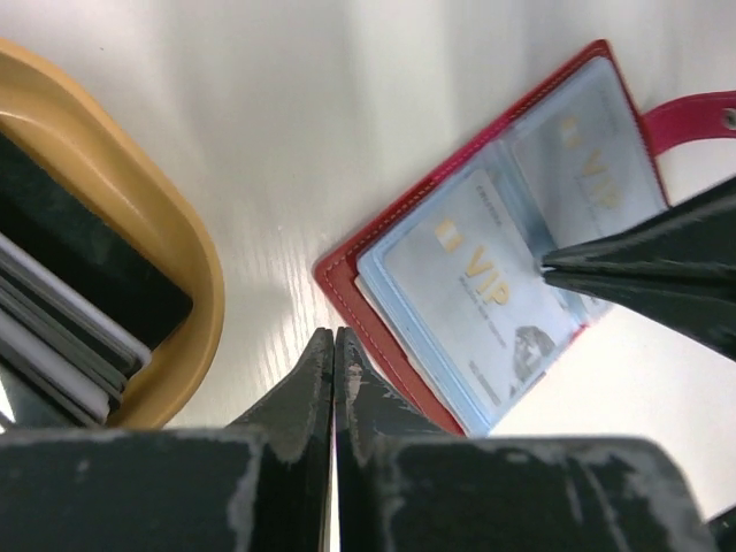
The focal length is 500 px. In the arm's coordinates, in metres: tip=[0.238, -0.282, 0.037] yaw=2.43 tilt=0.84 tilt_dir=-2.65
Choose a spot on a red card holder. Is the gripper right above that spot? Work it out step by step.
Red card holder: at (721, 114)
Going straight down, the gripper lands at: (304, 321)
Error right in the image ≈ 0.170 m
Error up in the image ≈ 0.078 m
Image right, in the arm's axes = (cos(yaw), sin(yaw)) = (cos(2.43), sin(2.43)) = (-0.757, 0.653)
Image up, in the arm's axes = (-sin(yaw), cos(yaw)) = (-0.653, -0.757)
Move = error right × image right + error up × image up = 0.170 × (-0.757, 0.653) + 0.078 × (-0.653, -0.757) = (-0.180, 0.052) m
New position = tip + move = (0.238, -0.282) + (-0.180, 0.052) = (0.058, -0.230) m
Length of the move = √((-0.180)² + 0.052²) = 0.187 m
Lined up (within 0.02 m)? 0.187 ≥ 0.02, so no
